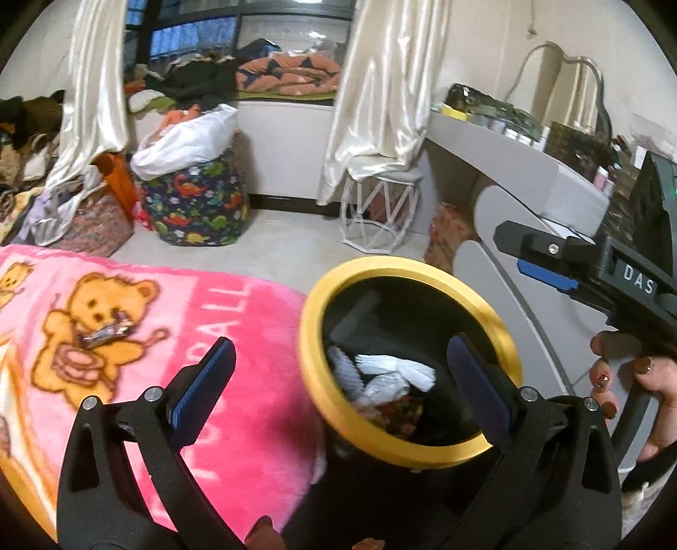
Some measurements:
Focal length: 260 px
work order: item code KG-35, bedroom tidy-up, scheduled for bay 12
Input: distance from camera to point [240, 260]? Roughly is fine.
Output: ~111 cm
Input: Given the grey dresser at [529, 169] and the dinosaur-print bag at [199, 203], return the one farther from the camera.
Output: The dinosaur-print bag
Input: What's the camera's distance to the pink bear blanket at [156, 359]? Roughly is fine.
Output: ~21 cm
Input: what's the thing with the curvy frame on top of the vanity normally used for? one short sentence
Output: it's a mirror, used for looking at yourself while you get ready.
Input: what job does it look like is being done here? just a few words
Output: putting rubbish in a bin
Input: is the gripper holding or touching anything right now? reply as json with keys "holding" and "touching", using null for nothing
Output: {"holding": null, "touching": null}
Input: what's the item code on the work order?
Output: KG-35
